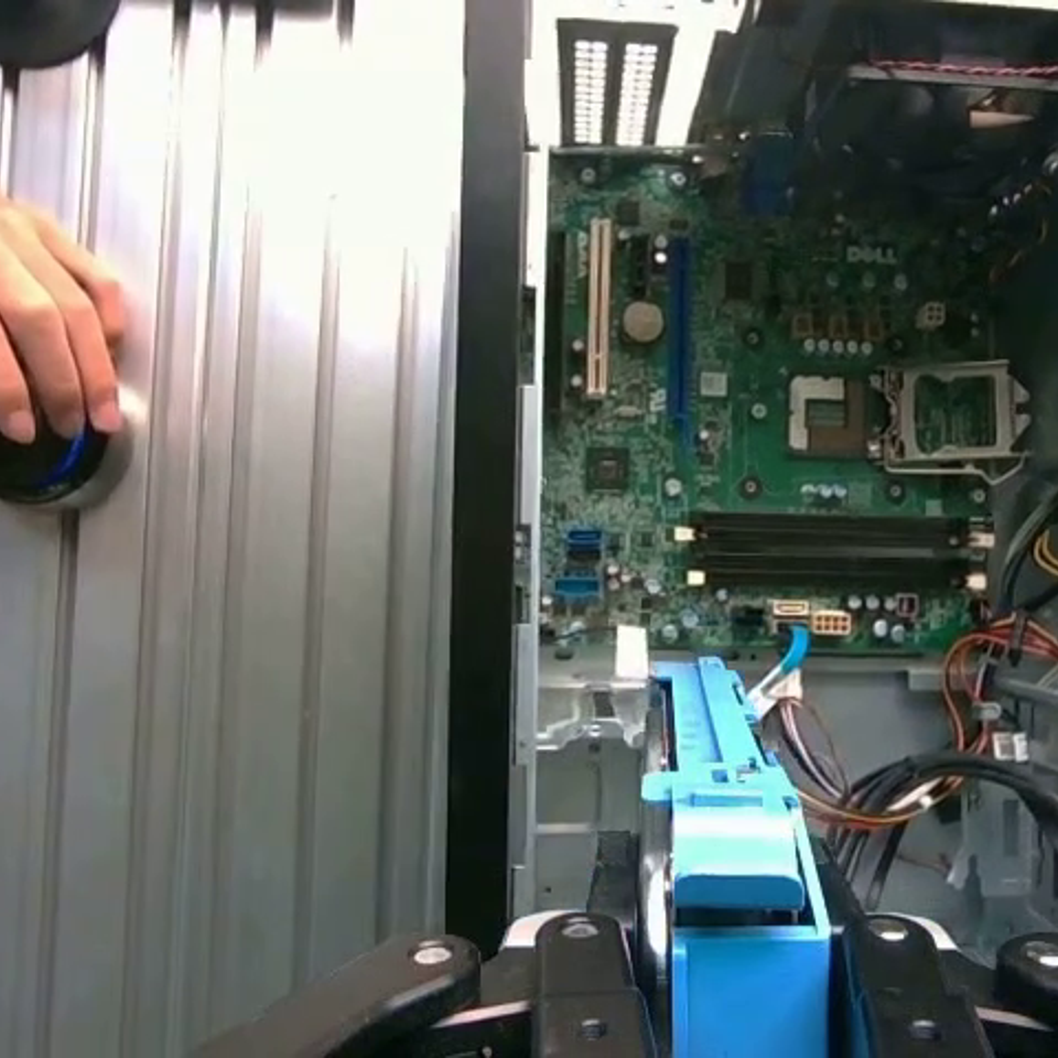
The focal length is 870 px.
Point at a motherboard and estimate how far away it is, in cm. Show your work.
Position in the image: (785, 417)
Opposite edges: (774, 643), (792, 205)
Apparent size = √((792 − 774)² + (643 − 205)²) = 438 px
Real size ≈ 22.1 cm
Distance from the camera = focal length × real size ÷ apparent size = 870 × 22.1 ÷ 438 = 43.9 cm
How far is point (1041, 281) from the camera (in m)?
0.41
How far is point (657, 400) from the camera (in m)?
0.43
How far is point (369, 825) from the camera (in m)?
0.43
